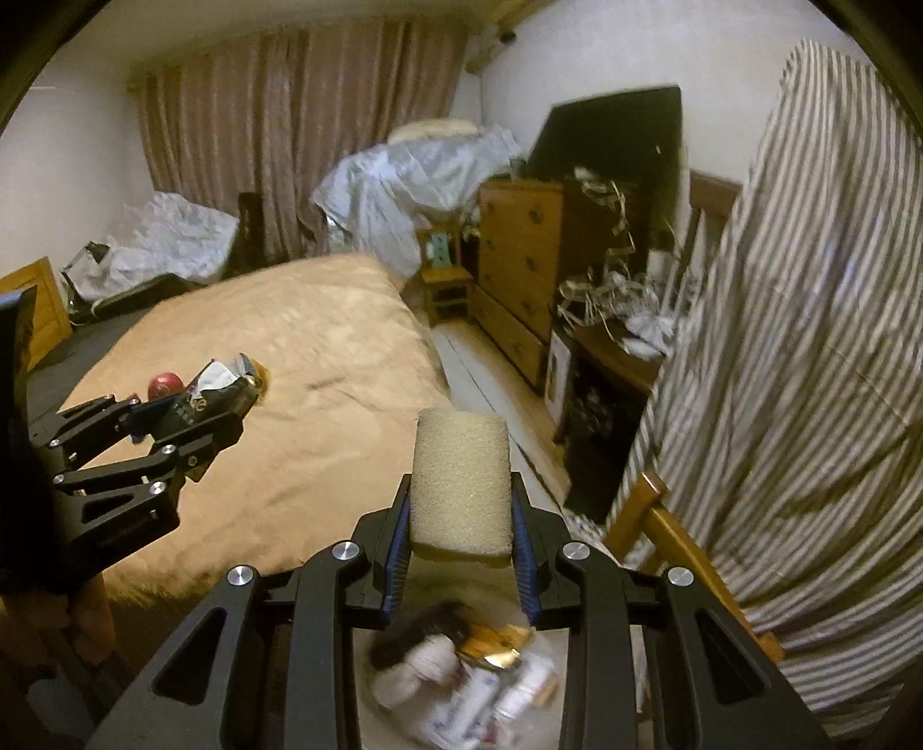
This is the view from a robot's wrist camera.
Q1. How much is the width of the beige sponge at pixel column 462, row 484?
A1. It's about 30 mm across.

